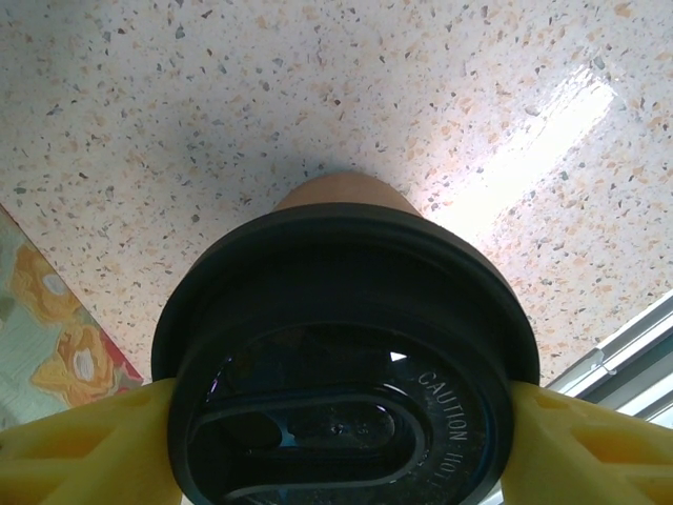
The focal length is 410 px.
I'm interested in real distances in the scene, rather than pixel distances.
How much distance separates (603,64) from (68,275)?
0.779 feet

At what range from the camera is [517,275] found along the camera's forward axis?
0.182 metres

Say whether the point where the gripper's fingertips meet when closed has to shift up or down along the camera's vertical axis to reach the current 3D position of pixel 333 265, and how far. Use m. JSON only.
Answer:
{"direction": "up", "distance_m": 0.032}

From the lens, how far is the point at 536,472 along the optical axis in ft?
0.234

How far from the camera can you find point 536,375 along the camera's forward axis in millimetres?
87

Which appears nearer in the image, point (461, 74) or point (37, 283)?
point (461, 74)

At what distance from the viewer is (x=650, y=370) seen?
0.205m

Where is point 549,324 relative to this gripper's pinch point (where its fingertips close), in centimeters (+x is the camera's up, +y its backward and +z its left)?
(0.0, -10.0, -10.0)

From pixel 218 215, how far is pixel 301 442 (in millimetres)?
113

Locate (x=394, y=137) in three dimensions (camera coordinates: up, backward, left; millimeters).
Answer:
(44, -158, -23)

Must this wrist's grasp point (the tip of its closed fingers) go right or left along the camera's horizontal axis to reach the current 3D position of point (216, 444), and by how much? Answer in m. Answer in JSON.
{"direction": "left", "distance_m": 0.026}

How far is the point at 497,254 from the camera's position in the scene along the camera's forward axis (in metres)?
0.178

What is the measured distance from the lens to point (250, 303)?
0.071 metres

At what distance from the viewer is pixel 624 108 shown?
0.497 feet

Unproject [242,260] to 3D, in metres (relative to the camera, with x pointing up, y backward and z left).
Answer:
(-0.002, -0.078, 0.018)

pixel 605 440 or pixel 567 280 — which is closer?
pixel 605 440

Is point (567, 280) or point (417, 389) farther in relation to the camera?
point (567, 280)

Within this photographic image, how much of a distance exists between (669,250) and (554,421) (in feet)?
0.499

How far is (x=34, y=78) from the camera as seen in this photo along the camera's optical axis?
0.500ft

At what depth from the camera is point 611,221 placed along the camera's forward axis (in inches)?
6.71

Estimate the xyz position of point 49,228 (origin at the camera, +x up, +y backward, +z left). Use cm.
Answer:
(1.0, -17.9, 12.6)

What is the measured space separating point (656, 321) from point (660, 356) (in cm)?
2.4

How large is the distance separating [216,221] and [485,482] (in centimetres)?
13.7

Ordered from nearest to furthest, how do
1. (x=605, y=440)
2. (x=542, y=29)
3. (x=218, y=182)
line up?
(x=605, y=440) < (x=542, y=29) < (x=218, y=182)

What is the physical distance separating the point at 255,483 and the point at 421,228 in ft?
0.205

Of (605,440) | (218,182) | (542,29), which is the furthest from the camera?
(218,182)

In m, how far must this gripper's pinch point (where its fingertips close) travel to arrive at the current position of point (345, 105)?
0.108
